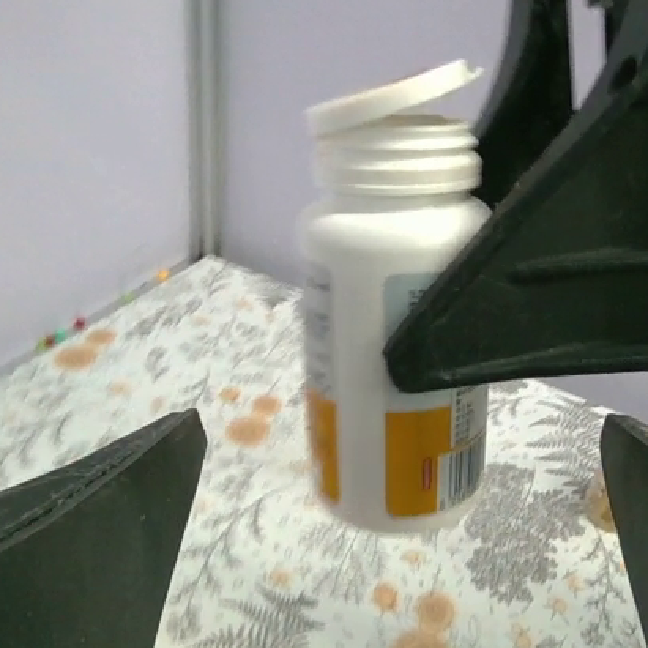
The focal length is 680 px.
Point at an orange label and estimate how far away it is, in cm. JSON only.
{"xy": [413, 461], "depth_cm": 16.2}
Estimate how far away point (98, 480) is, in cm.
10.1
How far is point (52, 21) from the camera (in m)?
0.59
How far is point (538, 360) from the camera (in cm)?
15.0
